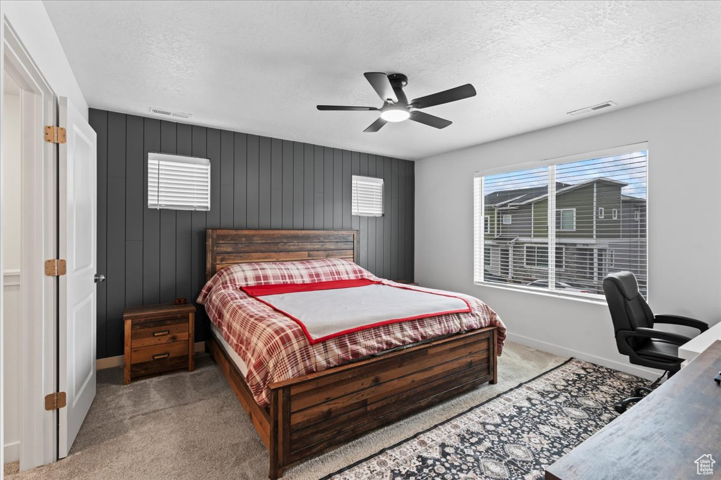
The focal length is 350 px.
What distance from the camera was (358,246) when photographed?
197 inches

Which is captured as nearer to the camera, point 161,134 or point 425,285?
point 161,134

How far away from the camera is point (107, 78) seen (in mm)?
2684

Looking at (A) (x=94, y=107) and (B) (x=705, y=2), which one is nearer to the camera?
(B) (x=705, y=2)

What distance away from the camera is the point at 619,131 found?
3.31m

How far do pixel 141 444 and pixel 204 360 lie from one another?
142 cm

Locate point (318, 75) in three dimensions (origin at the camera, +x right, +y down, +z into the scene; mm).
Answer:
(-313, -1231, 2623)

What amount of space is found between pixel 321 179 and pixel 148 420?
3.22 metres

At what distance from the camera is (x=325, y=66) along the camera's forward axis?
2.48 m

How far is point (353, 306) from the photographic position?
2.72 meters

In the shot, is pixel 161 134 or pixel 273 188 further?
pixel 273 188

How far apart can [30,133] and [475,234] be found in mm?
4382

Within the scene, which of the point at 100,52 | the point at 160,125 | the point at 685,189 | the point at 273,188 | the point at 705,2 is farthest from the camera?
the point at 273,188

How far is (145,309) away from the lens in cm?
330

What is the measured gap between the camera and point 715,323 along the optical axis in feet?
9.05

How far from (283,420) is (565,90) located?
10.4ft

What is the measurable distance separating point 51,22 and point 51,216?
3.59ft

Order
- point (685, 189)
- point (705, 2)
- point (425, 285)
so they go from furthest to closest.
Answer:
point (425, 285)
point (685, 189)
point (705, 2)

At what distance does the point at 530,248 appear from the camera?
13.7 ft

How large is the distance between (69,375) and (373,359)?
1836 millimetres

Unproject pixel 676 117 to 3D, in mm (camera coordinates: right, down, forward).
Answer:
(2661, -1028, 2945)

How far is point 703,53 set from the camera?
7.45ft

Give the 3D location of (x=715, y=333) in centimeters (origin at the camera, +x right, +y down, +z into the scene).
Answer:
(210, 55, 207)
